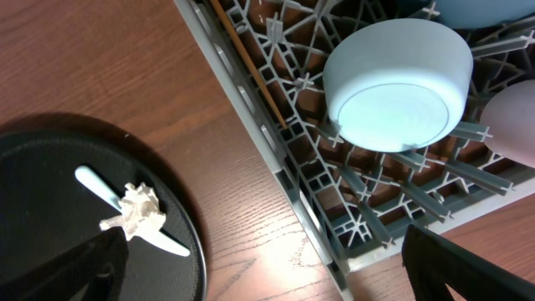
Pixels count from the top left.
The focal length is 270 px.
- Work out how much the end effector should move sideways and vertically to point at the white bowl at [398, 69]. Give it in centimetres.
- The sideways and vertical offset from the gripper's axis to the white bowl at [398, 69] is 9.0 centimeters right and 4.4 centimeters up.
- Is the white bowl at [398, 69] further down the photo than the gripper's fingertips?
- No.
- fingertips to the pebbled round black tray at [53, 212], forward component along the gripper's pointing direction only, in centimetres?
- In the gripper's forward direction, the gap from the tips to the pebbled round black tray at [53, 212] measures 21.2 centimeters.
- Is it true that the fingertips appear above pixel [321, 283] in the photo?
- Yes.
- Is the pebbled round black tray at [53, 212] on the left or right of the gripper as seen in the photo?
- In the photo, the pebbled round black tray at [53, 212] is found to the left of the gripper.
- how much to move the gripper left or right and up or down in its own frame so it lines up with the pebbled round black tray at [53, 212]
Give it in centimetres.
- In the gripper frame, pointing the fingers straight at the pebbled round black tray at [53, 212] calls for a shift of 27.9 centimeters left and 15.1 centimeters down.
